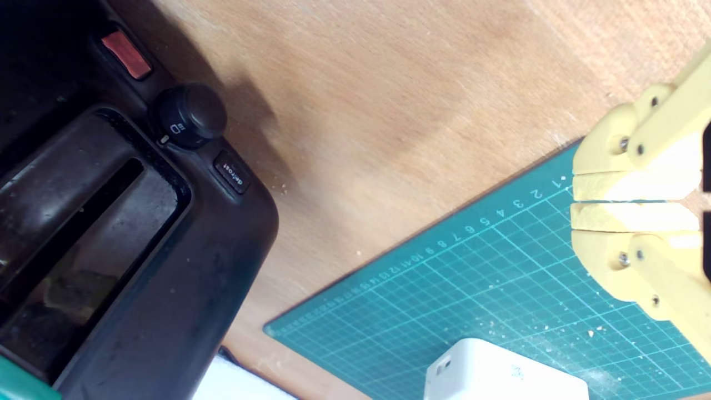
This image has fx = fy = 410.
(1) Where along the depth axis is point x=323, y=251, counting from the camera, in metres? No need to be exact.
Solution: 0.40 metres
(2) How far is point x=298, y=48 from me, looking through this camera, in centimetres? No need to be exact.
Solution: 27 centimetres
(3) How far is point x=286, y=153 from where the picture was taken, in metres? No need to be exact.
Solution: 0.33 metres
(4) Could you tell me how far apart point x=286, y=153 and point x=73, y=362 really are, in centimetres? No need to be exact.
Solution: 20 centimetres
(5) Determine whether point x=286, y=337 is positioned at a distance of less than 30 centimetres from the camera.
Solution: no
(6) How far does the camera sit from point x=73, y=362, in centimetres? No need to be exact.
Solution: 18 centimetres
